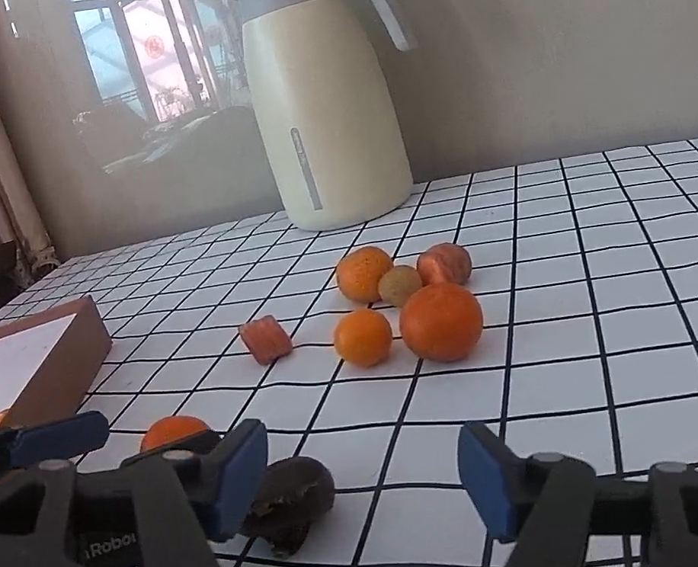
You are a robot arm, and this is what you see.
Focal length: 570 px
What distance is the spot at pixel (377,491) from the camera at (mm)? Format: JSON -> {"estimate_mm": 214}
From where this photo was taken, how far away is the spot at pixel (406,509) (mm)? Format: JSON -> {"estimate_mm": 200}
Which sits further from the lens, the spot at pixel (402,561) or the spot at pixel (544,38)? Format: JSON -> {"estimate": "spot at pixel (544,38)"}
